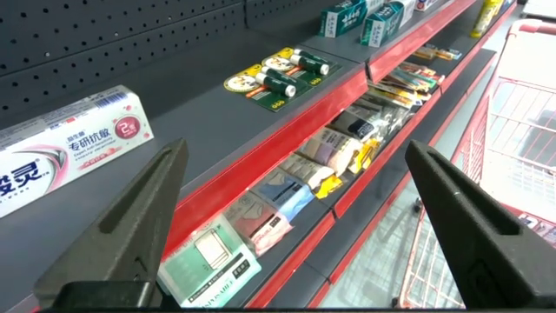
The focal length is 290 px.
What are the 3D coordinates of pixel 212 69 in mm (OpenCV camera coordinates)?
(-115, -157, 492)

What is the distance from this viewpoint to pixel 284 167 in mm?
841

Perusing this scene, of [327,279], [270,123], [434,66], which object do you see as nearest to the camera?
[270,123]

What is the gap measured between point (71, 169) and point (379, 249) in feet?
3.900

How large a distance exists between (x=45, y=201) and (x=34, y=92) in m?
0.217

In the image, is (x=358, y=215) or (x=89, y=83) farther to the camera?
(x=358, y=215)

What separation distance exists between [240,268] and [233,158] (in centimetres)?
38.3

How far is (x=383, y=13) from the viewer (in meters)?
0.544

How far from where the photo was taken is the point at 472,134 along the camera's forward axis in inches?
32.02

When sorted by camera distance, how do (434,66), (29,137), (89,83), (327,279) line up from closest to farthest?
(29,137), (89,83), (327,279), (434,66)

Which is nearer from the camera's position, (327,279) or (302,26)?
(302,26)

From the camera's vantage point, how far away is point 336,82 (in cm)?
43.8

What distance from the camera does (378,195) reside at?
128.0 cm

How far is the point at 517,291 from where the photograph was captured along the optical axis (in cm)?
7.0

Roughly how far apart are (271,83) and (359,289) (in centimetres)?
97.6

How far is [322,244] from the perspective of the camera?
111.0cm

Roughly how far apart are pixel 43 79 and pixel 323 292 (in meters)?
0.993

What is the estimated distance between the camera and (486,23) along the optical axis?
1463mm

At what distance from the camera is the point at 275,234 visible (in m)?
0.692

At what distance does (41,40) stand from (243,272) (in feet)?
1.750

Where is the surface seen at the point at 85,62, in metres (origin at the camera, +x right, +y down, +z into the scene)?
(-0.302, -0.155, 0.443)

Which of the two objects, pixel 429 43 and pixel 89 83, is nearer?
pixel 89 83

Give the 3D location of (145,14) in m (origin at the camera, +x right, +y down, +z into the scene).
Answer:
(-0.227, -0.250, 0.483)
